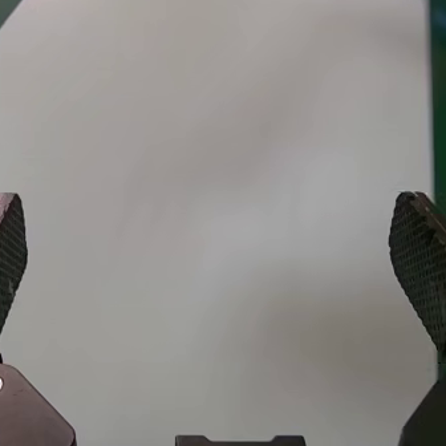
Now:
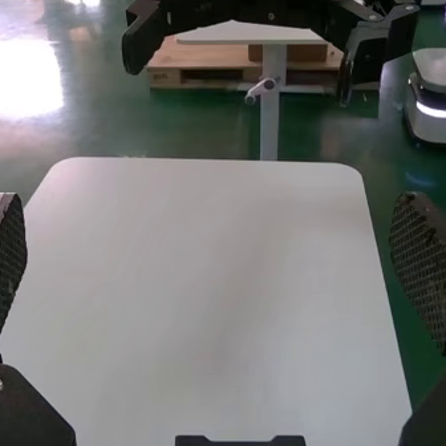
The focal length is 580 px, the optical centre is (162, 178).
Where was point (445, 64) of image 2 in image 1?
out of view
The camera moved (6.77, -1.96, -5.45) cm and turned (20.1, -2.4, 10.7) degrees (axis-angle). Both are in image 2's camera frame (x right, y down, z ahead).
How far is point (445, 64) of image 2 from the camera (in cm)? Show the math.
Same point in image 1: out of view, so can't triangulate
Depth ≈ 167.5 cm
